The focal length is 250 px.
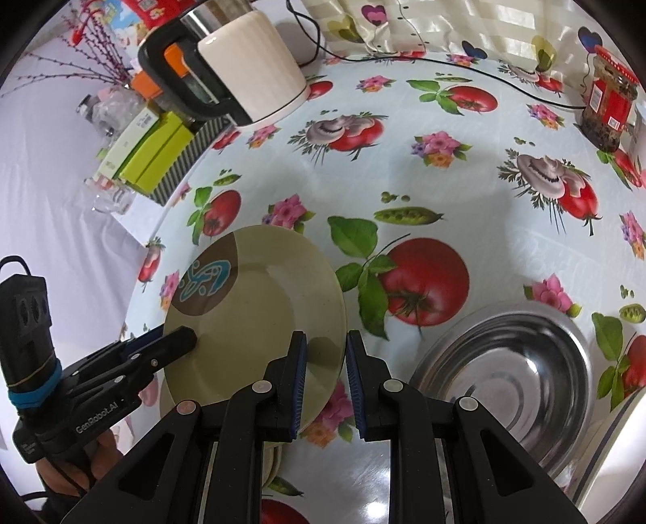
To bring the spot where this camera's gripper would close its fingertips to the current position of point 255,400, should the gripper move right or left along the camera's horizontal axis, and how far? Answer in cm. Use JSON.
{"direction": "left", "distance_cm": 2.2}

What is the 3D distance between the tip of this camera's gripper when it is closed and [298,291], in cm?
3.4

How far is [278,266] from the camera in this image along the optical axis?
0.509 feet

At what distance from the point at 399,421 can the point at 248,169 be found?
318 mm

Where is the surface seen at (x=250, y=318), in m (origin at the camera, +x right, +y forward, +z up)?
(-0.048, 0.159, -0.029)

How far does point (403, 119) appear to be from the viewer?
0.228 meters

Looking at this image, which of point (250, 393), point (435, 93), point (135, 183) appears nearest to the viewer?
point (250, 393)

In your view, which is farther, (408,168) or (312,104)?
(312,104)

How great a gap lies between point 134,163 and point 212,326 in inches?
14.95

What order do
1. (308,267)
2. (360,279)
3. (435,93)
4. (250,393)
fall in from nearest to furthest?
(250,393) < (308,267) < (360,279) < (435,93)

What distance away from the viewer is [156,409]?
0.229 metres

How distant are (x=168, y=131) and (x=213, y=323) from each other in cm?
39.4

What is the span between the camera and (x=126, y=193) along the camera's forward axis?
1.571 ft

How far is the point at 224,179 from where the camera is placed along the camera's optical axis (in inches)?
12.17

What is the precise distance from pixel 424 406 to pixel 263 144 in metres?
0.346

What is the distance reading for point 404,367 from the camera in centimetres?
15.3

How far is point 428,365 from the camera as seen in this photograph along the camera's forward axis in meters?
0.115

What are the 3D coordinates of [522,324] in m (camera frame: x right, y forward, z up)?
(0.109, 0.101, -0.028)

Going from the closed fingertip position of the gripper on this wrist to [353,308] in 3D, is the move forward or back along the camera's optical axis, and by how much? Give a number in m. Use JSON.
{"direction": "forward", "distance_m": 0.052}

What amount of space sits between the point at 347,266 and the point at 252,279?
7.4 cm

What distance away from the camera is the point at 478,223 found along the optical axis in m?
0.163

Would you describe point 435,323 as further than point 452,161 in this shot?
No

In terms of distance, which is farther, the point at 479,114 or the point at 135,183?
the point at 135,183

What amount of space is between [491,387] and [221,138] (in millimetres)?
494

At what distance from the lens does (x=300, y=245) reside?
0.147m

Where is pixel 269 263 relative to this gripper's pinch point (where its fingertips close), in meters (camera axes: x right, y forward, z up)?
(-0.035, 0.030, 0.043)

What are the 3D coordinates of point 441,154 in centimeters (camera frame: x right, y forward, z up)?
(11.2, 19.6, 11.4)
